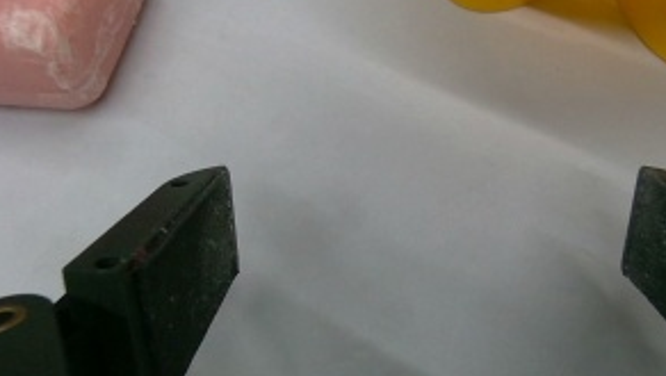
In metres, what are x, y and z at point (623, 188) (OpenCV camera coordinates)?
(0.069, 0.000, 0.111)

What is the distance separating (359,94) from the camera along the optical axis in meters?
0.130

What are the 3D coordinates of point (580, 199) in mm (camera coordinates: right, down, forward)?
(58, 3, 110)

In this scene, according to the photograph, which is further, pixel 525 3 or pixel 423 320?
pixel 525 3

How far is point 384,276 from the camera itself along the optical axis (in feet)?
0.354

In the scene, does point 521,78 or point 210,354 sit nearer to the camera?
point 210,354

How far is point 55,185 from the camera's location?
0.127 metres

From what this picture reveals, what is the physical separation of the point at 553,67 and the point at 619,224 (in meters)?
0.046

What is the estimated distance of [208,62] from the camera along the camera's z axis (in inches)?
5.51

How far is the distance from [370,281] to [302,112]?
0.048 m

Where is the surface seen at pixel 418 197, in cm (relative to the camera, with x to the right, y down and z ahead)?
(2.0, 0.2, 11.5)

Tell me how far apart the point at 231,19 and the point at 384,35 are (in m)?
0.045

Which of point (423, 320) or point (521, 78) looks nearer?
point (423, 320)

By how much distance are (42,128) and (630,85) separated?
154 mm

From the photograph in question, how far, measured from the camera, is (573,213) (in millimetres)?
109

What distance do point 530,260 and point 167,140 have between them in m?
0.093

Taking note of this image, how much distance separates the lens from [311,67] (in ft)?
0.445

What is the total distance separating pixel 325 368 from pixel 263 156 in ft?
0.171

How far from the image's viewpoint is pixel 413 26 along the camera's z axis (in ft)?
0.455

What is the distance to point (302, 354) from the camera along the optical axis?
0.103m

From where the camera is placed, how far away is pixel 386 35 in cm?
13.8
